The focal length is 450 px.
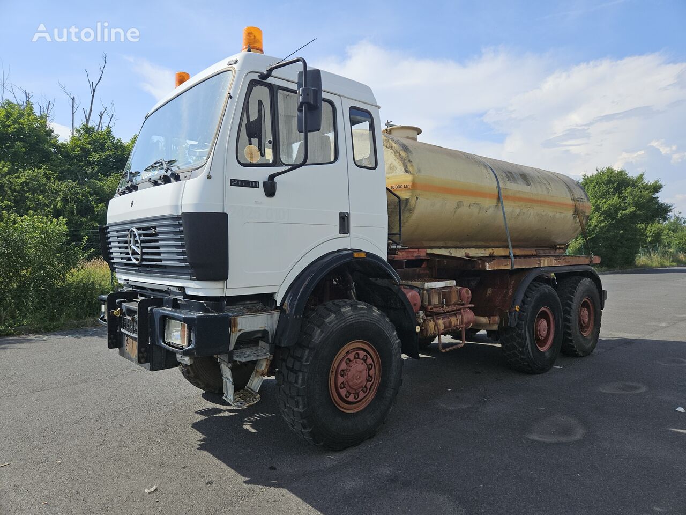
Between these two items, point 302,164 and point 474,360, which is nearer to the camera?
point 302,164

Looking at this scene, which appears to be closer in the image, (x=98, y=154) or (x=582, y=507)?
(x=582, y=507)

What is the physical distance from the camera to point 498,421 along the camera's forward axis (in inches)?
163

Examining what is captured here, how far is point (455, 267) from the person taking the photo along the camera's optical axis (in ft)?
17.9

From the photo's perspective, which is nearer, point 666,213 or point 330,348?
point 330,348

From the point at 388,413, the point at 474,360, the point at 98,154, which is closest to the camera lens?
the point at 388,413

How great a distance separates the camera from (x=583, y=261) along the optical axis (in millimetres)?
7047

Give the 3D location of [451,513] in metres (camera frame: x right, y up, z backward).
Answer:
(0.65, -1.53, -2.70)

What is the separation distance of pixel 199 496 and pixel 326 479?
838 mm

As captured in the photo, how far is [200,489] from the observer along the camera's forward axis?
2998 mm

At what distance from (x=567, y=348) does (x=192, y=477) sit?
5531 millimetres

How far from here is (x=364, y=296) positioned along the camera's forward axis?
438cm

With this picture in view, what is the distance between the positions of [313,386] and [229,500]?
2.98ft

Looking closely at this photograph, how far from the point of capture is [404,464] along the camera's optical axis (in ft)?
10.9

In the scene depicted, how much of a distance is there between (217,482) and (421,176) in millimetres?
3268

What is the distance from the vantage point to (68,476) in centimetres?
317

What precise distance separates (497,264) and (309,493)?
3.47 metres

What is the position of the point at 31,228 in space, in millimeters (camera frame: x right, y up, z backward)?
(-6176, 579, -8961)

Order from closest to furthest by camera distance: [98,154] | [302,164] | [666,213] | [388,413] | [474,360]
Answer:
[302,164] → [388,413] → [474,360] → [98,154] → [666,213]

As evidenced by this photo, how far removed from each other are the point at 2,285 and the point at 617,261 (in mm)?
33045

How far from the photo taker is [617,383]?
209 inches

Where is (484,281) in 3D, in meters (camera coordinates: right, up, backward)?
(1.85, -0.31, -5.91)

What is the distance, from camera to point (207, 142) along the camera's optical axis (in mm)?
3254
